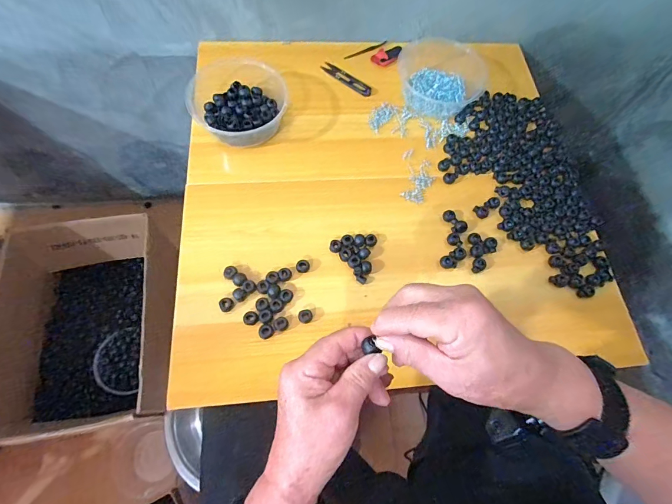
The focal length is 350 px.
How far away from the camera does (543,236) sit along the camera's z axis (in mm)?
499

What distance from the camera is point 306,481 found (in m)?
0.250

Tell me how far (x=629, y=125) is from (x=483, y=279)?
0.618m

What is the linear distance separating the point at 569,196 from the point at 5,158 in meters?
1.233

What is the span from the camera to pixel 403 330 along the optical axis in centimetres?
25.4

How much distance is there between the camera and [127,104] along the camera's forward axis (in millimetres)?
744

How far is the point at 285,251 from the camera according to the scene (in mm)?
480

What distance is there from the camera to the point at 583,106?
2.691ft

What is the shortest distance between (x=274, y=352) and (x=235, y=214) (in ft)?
0.650

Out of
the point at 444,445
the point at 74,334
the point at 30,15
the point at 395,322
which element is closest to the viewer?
the point at 395,322

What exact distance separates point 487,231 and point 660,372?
0.727 meters

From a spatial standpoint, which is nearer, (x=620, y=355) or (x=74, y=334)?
(x=620, y=355)

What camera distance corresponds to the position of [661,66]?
27.12 inches

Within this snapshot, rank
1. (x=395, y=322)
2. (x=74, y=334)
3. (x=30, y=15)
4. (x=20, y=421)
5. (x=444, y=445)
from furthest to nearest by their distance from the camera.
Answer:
(x=74, y=334), (x=20, y=421), (x=30, y=15), (x=444, y=445), (x=395, y=322)

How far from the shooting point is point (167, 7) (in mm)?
563

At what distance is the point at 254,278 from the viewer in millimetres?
462

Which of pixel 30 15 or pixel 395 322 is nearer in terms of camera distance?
pixel 395 322

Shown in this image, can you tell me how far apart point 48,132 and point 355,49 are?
73.0 centimetres

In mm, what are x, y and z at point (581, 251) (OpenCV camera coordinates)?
(345, 0, 494)

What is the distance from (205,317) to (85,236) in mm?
613

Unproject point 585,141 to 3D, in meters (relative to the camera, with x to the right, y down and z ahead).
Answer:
(0.611, -0.272, 0.862)

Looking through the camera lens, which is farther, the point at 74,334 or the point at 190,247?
the point at 74,334

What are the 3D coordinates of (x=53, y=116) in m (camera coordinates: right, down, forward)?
(-0.614, -0.295, 0.765)
